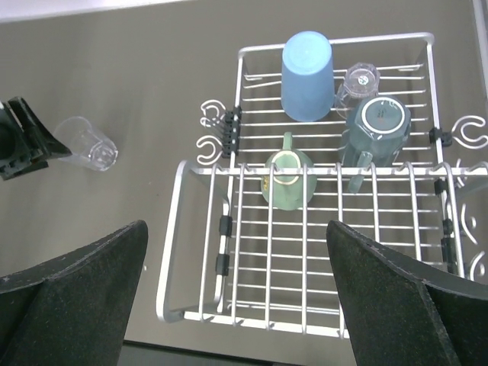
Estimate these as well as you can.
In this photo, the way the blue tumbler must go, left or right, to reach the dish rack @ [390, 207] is right.
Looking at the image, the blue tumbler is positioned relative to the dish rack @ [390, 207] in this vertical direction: up.
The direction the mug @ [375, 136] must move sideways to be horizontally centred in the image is left.
